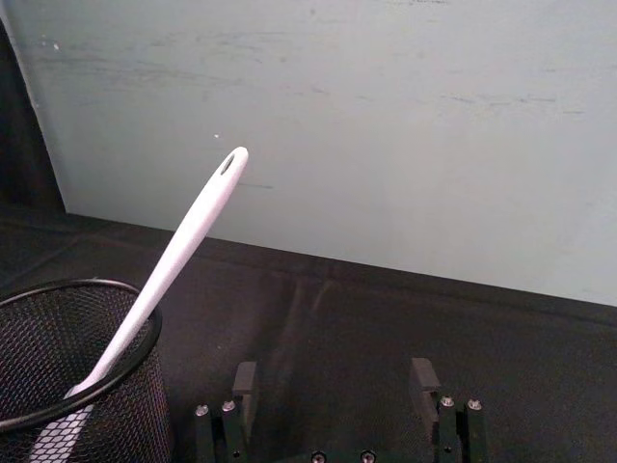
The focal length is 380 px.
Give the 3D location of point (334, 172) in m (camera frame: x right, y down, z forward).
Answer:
(0.048, -0.111, 0.701)

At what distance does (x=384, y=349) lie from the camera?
30.2 centimetres

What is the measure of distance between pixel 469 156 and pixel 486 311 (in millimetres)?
366

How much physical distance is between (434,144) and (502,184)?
0.136 metres

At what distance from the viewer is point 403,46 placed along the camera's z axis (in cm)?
58.2

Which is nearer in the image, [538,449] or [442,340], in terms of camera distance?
[538,449]

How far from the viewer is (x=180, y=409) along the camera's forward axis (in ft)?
0.826

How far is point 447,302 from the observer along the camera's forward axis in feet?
1.158

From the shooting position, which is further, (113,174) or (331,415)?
(113,174)

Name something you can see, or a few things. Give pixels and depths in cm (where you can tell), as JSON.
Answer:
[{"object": "mesh cup", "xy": [67, 367]}, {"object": "white spoon", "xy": [178, 261], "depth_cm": 12.9}]

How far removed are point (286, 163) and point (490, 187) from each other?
36.2cm

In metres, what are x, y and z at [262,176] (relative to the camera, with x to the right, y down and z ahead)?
(-0.088, -0.110, 0.740)

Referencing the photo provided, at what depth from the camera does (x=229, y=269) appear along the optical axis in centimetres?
38.8

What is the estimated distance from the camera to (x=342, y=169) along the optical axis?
69.4 centimetres

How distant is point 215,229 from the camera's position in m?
0.824

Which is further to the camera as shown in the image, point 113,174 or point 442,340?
point 113,174

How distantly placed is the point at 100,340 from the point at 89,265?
0.217 metres

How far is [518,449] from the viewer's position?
237 mm
